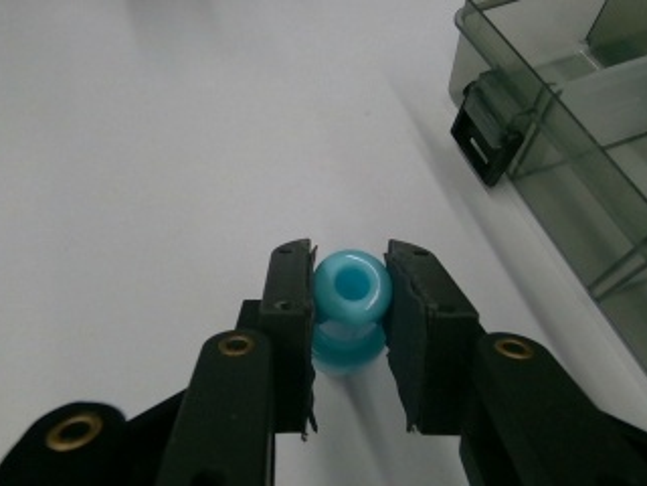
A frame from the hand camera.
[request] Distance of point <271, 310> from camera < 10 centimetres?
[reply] Yes
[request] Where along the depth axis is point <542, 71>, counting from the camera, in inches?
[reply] 7.2 inches
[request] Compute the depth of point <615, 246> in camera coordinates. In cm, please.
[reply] 11.9 centimetres
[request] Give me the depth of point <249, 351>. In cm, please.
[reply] 6.2 centimetres
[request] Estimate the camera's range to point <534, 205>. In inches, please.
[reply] 5.9 inches
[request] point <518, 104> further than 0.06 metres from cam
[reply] Yes
